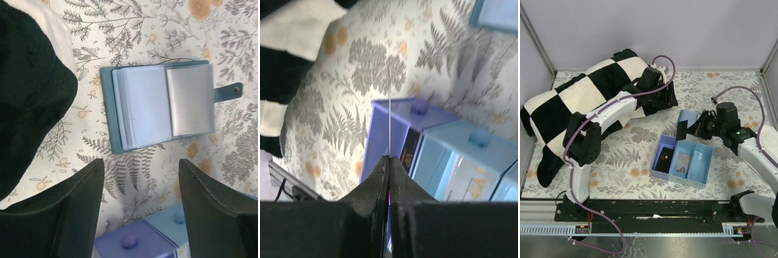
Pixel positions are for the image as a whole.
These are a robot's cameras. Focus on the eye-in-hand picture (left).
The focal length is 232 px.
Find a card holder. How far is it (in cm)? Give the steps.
Location: (160, 105)
Edges: (169, 63), (180, 138)
Size in the image = sqrt((180 - 169)**2 + (138 - 63)**2) = 76 px
Physical size ~ 9.9 cm
Depth = focal length * physical size / size in the image = 232 * 9.9 / 76 = 30.2 cm
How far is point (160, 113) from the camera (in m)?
0.292
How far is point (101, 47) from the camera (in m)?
0.266
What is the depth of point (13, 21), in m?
0.124
